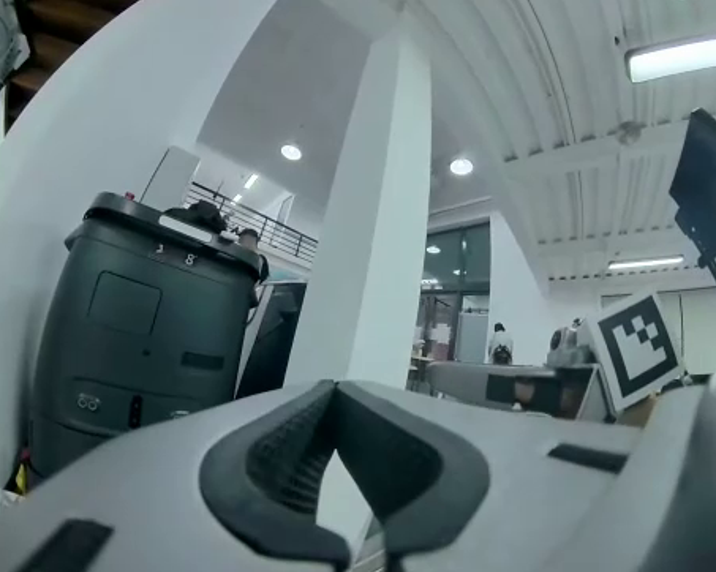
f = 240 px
### nearer the camera? pixel (x=320, y=372) or pixel (x=297, y=108)
pixel (x=320, y=372)

### Say the depth of pixel (x=438, y=177). Roughly is fine. Write numbers in words.
five hundred three centimetres

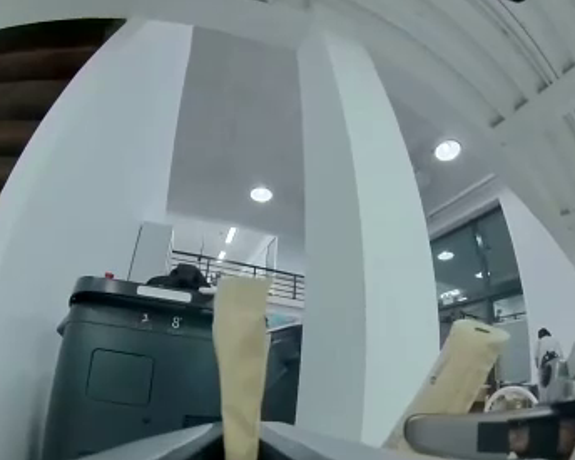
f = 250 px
### nearer the camera? pixel (x=290, y=191) or pixel (x=410, y=208)
pixel (x=410, y=208)

### Say the depth of pixel (x=408, y=233). Roughly is fine. Write numbers in words.
fifty-five centimetres

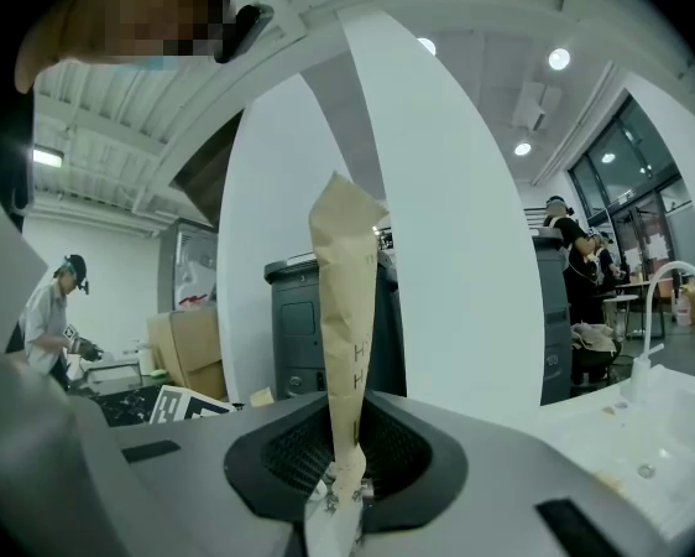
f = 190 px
### nearer the camera? pixel (x=292, y=176) or pixel (x=409, y=338)
pixel (x=409, y=338)

### Say the depth of pixel (x=277, y=198). Roughly is fine. Write numbers in words.
one hundred sixteen centimetres

